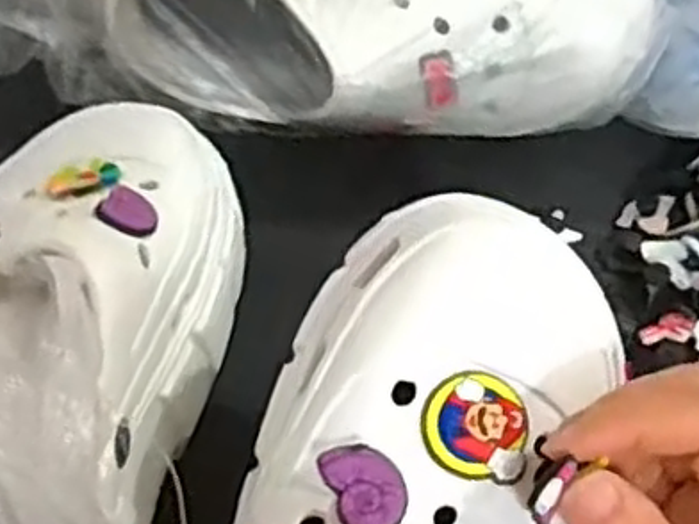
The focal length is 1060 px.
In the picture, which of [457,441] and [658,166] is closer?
[457,441]

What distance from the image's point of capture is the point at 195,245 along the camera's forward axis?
1.285 ft

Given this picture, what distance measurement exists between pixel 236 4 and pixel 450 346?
0.22 meters

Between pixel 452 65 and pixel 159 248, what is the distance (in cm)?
15.7

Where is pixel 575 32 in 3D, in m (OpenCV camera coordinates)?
(0.093, -0.094, 0.439)

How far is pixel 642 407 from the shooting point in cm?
27.0

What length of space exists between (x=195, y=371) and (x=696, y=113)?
0.27 metres

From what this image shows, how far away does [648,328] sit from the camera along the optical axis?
17.44 inches

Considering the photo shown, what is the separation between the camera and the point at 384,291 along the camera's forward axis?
1.012 feet

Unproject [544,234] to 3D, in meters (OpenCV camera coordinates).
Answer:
(0.060, -0.008, 0.321)

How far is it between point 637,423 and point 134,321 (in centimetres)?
16.6

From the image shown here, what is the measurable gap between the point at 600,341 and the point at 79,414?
149 mm

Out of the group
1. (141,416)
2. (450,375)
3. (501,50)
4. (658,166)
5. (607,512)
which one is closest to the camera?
(607,512)

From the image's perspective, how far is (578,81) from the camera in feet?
1.50

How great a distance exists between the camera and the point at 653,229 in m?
0.49

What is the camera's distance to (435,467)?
0.956 ft

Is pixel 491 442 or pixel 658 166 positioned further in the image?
pixel 658 166

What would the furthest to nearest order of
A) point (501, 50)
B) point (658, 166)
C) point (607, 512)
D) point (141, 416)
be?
point (658, 166), point (501, 50), point (141, 416), point (607, 512)

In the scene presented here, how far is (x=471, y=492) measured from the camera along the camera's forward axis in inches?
11.39

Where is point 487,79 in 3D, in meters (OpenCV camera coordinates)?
(0.060, -0.078, 0.460)

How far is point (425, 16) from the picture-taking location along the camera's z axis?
0.44 meters

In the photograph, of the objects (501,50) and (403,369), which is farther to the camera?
(501,50)

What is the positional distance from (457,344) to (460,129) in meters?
0.21
